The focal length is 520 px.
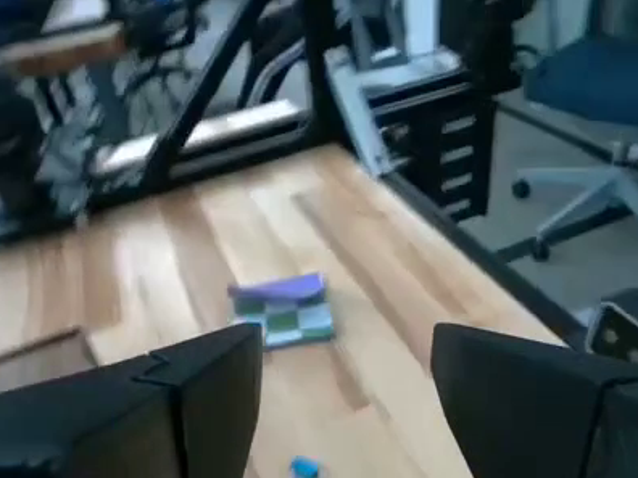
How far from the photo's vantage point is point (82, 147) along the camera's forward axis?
1.984 feet

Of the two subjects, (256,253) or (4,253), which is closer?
(256,253)

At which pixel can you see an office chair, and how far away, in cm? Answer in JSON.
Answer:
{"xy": [627, 119], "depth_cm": 141.9}

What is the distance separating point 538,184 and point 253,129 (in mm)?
1524

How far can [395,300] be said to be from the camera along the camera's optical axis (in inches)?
15.99

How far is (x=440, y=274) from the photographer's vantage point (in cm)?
42.5

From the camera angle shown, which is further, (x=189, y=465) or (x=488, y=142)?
(x=488, y=142)

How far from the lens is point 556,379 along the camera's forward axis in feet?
0.23

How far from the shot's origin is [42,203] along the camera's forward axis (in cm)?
56.1

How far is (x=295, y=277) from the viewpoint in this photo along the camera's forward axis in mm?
435

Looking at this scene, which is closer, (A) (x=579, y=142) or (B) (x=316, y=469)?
(B) (x=316, y=469)

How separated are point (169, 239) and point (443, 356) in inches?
17.74

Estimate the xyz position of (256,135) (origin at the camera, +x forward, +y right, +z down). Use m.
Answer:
(0.659, -0.078, -0.129)

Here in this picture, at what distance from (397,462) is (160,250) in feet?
1.02

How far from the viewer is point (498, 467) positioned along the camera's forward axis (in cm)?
8.4

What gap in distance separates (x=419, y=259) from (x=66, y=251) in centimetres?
35.0

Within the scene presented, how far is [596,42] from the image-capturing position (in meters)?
1.70

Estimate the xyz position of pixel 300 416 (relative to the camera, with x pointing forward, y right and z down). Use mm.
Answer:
(329, -12, 113)
